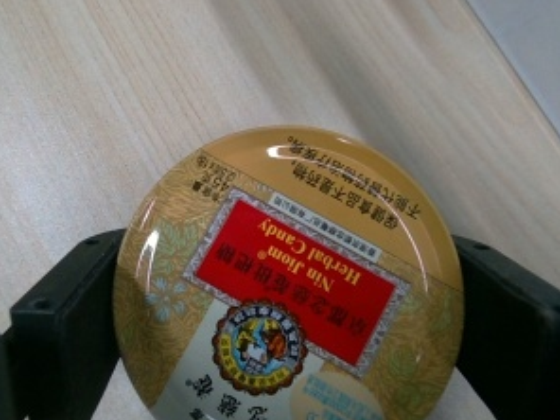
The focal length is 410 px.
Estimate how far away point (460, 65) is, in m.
0.11
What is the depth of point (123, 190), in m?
0.11
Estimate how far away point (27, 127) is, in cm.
11.0
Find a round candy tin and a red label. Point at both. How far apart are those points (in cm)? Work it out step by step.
Round candy tin: pixel (290, 303), depth: about 8.1 cm
Red label: pixel (263, 263), depth: about 8.2 cm
Difference across the image: about 0.9 cm
Depth difference = 8.2 - 8.1 = 0.1 cm
Total distance = sqrt(difference across the image^2 + depth difference^2) = sqrt(0.9^2 + 0.1^2) = 0.9 cm
